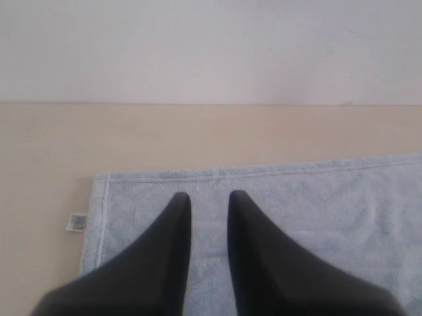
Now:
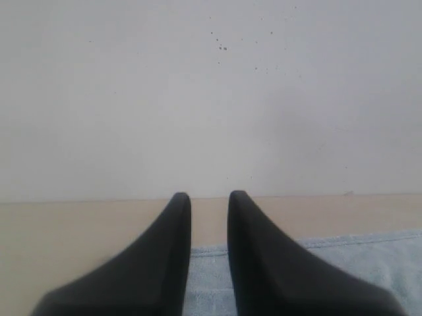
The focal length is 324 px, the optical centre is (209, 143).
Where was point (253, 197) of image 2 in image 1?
[244, 105]
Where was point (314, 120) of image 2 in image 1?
[327, 21]
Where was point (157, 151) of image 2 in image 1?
[134, 52]
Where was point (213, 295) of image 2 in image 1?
[196, 229]
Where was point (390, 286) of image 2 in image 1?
[374, 222]
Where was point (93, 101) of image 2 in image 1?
out of view
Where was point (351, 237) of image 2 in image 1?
[342, 161]
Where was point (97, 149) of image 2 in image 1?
[61, 47]
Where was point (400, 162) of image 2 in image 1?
[411, 74]
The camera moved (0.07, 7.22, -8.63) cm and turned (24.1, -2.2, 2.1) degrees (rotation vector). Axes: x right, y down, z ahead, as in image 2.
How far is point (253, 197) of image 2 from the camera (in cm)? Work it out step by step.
Same point in image 1: (244, 105)
Lens distortion: small
With the camera's turn undone = (244, 105) rotated by (-24.1, 2.2, -2.1) degrees = (260, 243)
Parallax in y = 243 - 197 = 46 px
Pixels from centre = 243 - 143 = 100 px
Depth = (focal length * move down - pixels from centre * move ahead) / parallax = (324 * 7.22 - 100 * (-8.63)) / 46 = (2339.28 - (-863)) / 46 = 3202.28 / 46 = 69.6 cm
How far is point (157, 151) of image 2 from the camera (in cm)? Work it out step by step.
Same point in image 1: (134, 52)
Lens distortion: small
With the camera's turn undone = (134, 52) rotated by (-24.1, 2.2, -2.1) degrees = (148, 194)
Parallax in y = 194 - 151 = 43 px
Pixels from centre = 194 - 143 = 51 px
Depth = (focal length * move down - pixels from centre * move ahead) / parallax = (324 * 7.22 - 51 * (-8.63)) / 43 = (2339.28 - (-440.13)) / 43 = 2779.41 / 43 = 64.6 cm
